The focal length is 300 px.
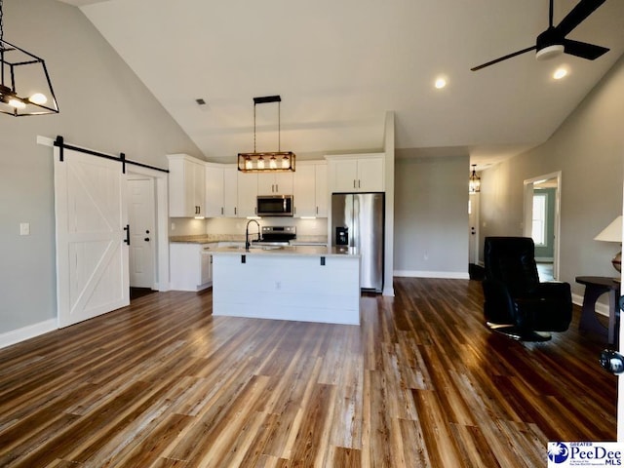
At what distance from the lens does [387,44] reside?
388 centimetres

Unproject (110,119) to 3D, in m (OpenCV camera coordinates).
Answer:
(-2.78, -1.58, 4.11)

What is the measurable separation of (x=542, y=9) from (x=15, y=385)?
20.4 ft

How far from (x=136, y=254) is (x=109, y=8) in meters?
3.72

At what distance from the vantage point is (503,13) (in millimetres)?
3447

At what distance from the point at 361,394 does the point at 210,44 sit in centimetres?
455

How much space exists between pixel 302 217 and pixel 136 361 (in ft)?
13.1

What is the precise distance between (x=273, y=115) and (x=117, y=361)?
14.1 feet

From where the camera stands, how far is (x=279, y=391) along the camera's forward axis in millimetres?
2164

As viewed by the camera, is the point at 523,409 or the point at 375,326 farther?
the point at 375,326

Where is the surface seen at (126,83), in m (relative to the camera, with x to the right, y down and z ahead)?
(-2.72, -2.21, 4.37)

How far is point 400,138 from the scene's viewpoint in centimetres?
561

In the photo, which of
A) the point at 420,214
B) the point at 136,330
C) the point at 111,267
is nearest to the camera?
the point at 136,330

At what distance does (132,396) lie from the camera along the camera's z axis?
2.10m

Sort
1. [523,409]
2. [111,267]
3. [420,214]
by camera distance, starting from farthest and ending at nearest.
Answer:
1. [420,214]
2. [111,267]
3. [523,409]

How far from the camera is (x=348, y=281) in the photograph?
3.65 metres

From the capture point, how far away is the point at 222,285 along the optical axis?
157 inches

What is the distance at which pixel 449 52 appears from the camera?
12.9ft

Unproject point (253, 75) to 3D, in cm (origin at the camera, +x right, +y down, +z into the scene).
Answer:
(-89, -239, 449)

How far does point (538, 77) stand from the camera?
421 cm

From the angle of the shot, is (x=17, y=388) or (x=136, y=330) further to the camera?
(x=136, y=330)

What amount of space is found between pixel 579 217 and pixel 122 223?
679cm
